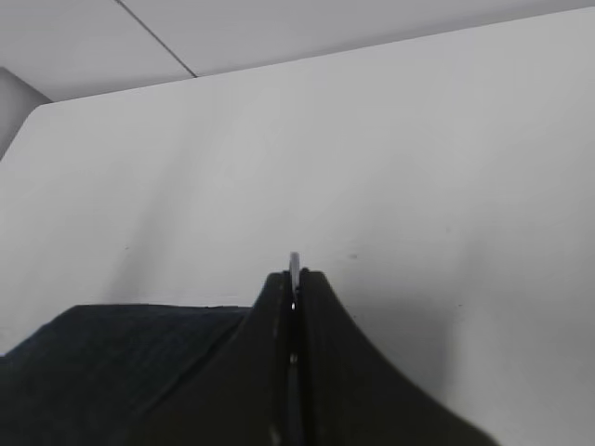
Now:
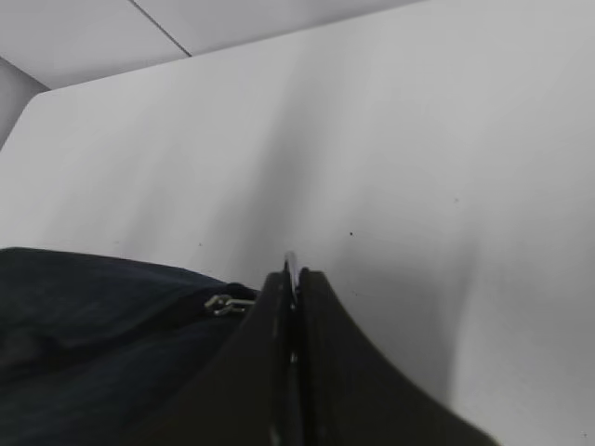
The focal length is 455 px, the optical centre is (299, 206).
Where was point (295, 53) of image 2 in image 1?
[299, 79]
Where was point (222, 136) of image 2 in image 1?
[227, 155]
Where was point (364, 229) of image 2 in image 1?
[367, 252]
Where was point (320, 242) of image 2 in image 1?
[323, 262]
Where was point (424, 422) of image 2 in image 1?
on the gripper
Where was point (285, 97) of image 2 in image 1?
[290, 121]
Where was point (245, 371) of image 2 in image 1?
on the gripper
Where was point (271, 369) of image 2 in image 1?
on the gripper
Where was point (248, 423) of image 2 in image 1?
on the gripper
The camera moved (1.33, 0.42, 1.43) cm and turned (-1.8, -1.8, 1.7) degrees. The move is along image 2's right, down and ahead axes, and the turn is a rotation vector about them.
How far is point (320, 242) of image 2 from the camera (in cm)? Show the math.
In image 1: (323, 262)
Lens distortion: small
Without the rotation = (323, 262) rotated by (1.8, 1.8, -1.7) degrees = (339, 247)
Disparity in x = 339 - 320 = 19 px
Pixels from centre = 339 - 299 = 40 px
Depth = (focal length * move right - pixels from centre * move ahead) / disparity = (455 * 1.33 - 40 * 1.43) / 19 = (605.15 - 57.2) / 19 = 547.95 / 19 = 28.8 cm
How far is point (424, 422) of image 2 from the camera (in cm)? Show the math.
In image 1: it moves with the camera, so can't triangulate
Depth by eye ~ 6.0 cm
